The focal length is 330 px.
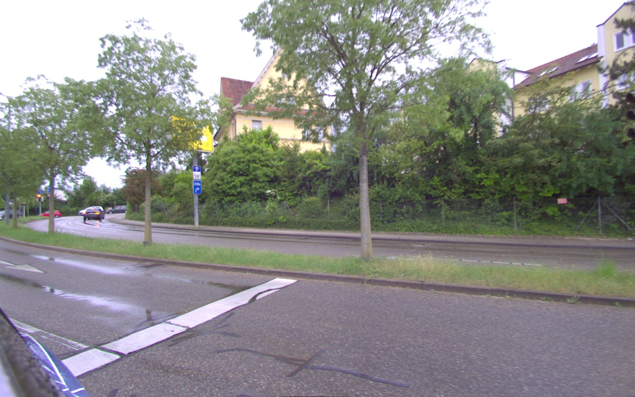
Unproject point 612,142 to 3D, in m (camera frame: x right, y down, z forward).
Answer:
(12.10, -2.14, 13.31)

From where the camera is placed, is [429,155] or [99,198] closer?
[429,155]

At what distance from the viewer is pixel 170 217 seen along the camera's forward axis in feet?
98.9

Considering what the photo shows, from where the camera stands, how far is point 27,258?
1079 cm

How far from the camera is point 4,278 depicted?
24.7ft

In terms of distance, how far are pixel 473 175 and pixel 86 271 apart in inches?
583

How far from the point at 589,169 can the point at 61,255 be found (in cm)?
1972

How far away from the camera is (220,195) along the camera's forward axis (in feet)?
75.8

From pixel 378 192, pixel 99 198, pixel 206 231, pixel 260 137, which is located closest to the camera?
pixel 378 192

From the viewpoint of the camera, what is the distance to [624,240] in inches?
514

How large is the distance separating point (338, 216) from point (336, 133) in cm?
1137

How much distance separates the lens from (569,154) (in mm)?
13621

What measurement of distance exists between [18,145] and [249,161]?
40.0ft

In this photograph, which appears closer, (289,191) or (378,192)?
(378,192)

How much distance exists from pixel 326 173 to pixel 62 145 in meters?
13.6

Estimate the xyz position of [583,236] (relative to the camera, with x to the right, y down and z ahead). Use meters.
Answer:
(11.24, 1.56, 13.68)

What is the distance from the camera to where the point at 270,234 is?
20043mm

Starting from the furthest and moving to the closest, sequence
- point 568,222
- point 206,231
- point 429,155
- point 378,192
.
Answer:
point 206,231 → point 378,192 → point 429,155 → point 568,222

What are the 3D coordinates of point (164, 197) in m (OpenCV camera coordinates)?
(-16.36, -0.02, 36.37)

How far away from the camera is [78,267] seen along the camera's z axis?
29.6 ft

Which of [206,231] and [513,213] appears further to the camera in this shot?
[206,231]

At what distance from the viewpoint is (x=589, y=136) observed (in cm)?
1307

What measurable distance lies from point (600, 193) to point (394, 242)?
8257 millimetres
